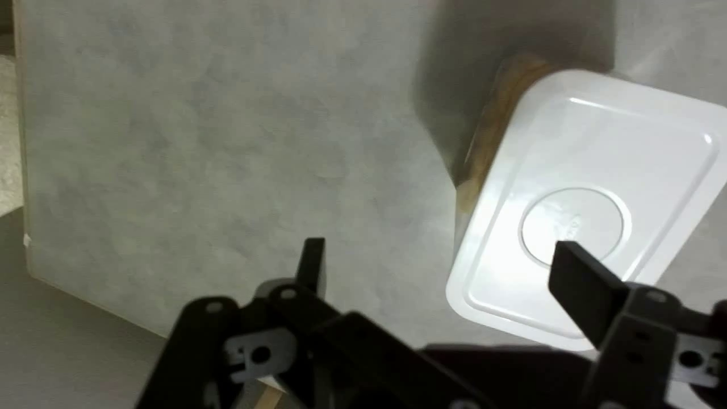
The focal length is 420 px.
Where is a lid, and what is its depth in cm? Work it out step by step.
Pixel: (606, 176)
Endpoints: (489, 171), (680, 246)
Size in the image = √((680 - 489)² + (246 - 171)²) = 205 px
True size ≈ 11.1 cm
Depth = focal length · true size / size in the image = 420 · 11.1 / 205 = 22.7 cm
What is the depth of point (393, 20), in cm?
35.5
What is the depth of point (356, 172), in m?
0.43
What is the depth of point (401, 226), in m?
0.45
